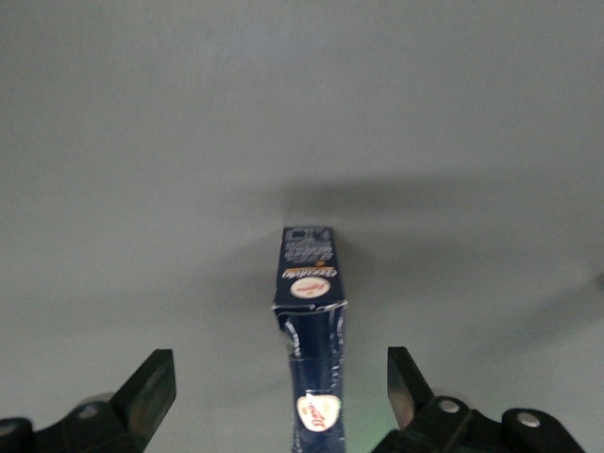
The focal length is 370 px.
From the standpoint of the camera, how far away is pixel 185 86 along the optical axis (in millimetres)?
279

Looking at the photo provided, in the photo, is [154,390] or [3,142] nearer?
[154,390]

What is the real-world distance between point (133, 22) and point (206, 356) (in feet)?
0.993

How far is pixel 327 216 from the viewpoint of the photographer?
1.048ft

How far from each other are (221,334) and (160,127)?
0.203 metres

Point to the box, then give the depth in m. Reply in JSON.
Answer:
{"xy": [313, 330], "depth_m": 0.210}

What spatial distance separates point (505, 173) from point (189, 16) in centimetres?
27.7

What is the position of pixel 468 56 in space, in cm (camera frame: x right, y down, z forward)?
(12.3, -13.2, 27.3)

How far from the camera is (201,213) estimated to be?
31.9 cm

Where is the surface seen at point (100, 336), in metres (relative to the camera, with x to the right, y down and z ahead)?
(-0.205, 0.106, 0.366)

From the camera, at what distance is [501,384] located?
1.293 ft

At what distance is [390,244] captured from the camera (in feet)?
1.083

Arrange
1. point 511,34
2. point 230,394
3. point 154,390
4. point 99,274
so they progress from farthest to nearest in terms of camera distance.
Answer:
point 230,394 → point 99,274 → point 511,34 → point 154,390

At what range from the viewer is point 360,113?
0.944 feet

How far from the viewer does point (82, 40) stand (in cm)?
26.6

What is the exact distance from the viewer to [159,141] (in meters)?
0.295

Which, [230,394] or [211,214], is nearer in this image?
[211,214]

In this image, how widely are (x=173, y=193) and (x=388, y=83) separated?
0.646ft
